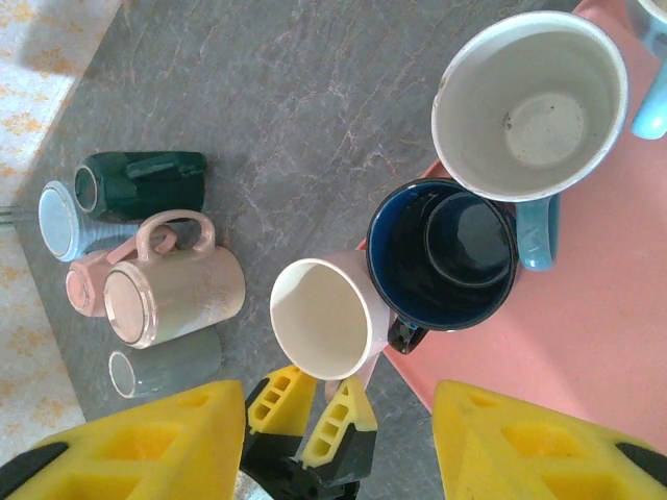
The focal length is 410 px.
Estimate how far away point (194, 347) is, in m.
0.464
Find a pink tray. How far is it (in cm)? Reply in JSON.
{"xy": [575, 343], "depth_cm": 27.5}
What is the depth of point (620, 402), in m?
0.265
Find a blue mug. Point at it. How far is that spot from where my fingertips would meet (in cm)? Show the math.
Where the fingertips would meet: at (339, 399), depth ≈ 9.3 cm
Blue mug: at (441, 250), depth ≈ 30.0 cm
Forward = object depth - fingertip depth = 30.0 - 9.3 = 20.7 cm
Right of the fingertips ≈ 7.6 cm
Down from the fingertips ≈ -3.2 cm
Distance = sqrt(forward^2 + right^2 + down^2) = sqrt(20.7^2 + 7.6^2 + (-3.2)^2) = 22.3 cm
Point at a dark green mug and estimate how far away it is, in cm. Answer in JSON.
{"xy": [119, 186], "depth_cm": 39.5}
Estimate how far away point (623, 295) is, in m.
0.256
